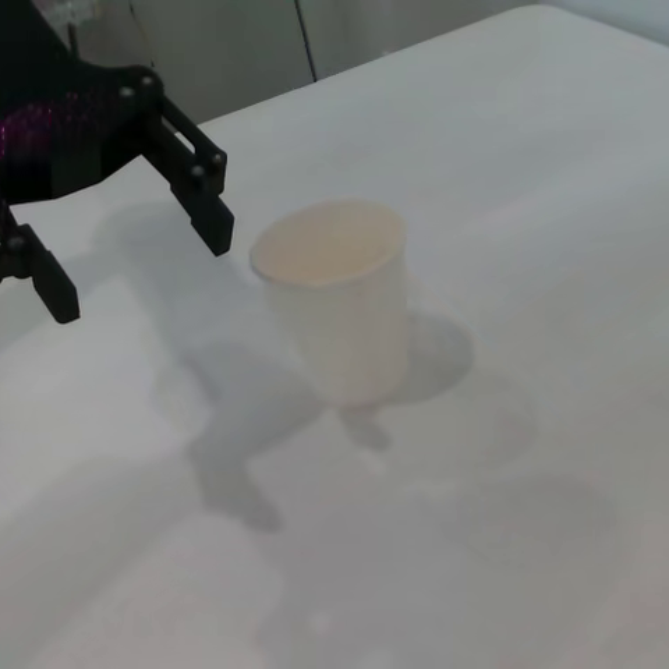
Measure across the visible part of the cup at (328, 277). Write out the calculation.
True span ≈ 9.9 cm
Edges: (327, 203), (332, 403)
Apparent span = √((332 - 327)² + (403 - 203)²) = 200 px
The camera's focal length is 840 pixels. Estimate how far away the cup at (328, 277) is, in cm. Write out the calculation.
Distance = focal length · true span / apparent span = 840 · 9.9 / 200 = 41.6 cm
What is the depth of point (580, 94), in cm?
62.0
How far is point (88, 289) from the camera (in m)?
0.55
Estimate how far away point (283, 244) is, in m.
0.41
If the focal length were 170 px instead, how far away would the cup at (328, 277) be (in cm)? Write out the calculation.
Distance = focal length · true span / apparent span = 170 · 9.9 / 200 = 8.4 cm
